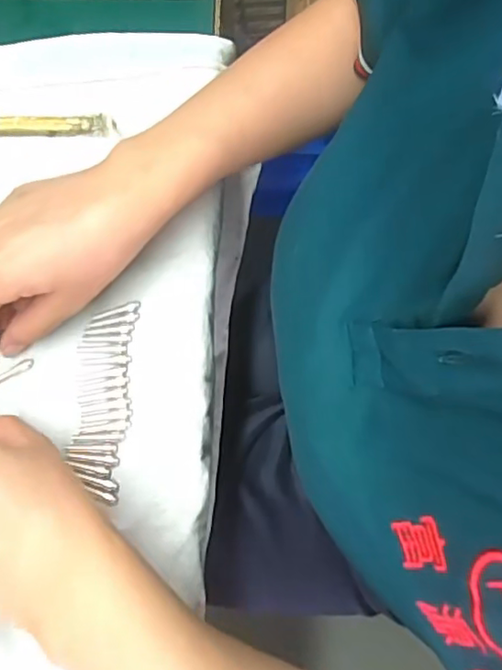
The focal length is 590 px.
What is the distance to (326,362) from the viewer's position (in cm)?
26.9

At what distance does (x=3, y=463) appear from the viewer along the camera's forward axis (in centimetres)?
29.0

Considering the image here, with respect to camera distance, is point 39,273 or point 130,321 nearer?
point 39,273

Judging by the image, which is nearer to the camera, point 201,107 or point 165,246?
point 201,107

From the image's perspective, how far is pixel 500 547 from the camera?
21.5cm

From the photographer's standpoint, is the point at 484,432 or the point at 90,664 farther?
the point at 90,664

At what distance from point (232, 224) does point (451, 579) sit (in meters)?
0.310

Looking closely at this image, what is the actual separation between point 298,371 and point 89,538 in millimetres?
116

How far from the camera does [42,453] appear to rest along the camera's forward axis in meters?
0.309

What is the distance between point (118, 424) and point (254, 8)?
579 millimetres

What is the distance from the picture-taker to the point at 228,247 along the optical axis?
472 mm

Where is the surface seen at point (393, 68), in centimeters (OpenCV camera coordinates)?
(6.3, -11.7, 24.5)

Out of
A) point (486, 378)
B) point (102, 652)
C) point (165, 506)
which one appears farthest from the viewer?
point (165, 506)

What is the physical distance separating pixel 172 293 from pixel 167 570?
14.9 centimetres

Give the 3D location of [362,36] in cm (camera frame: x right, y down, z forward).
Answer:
(6.5, -17.3, 31.9)

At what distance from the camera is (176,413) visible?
362mm

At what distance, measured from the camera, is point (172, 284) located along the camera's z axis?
14.51 inches

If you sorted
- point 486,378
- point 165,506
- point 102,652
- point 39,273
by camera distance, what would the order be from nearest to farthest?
point 486,378 < point 102,652 < point 39,273 < point 165,506

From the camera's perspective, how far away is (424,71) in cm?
23.1

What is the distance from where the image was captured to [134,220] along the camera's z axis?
316mm

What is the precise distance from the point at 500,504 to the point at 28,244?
236mm

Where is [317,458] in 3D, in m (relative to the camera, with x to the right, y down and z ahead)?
(0.028, 0.049, 0.268)

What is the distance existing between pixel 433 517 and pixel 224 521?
244 mm
